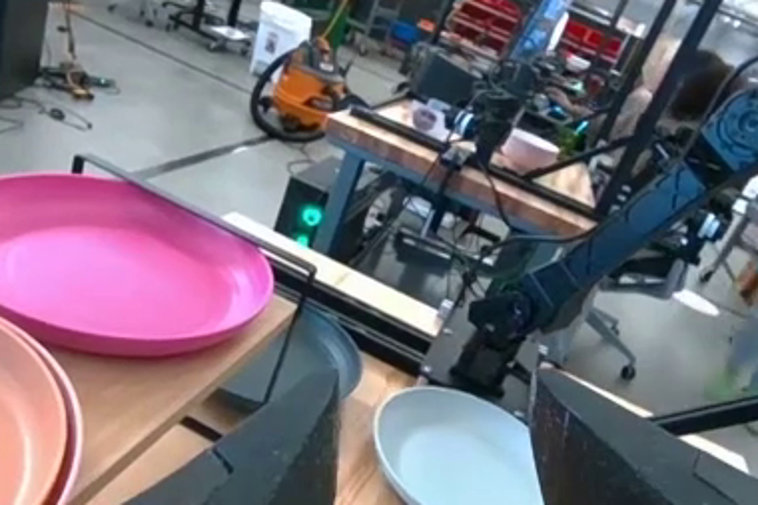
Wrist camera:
[request] how much further does the gripper need to advance to be level with the pink plate @ (122, 280)
Use millimeters. Roughly is fine. Digits only.
[reply] 283
[request] How far do the fingertips need to slide left or right to match up with the pink plate @ (122, 280)? Use millimeters. Roughly is fine.
[reply] 175 left
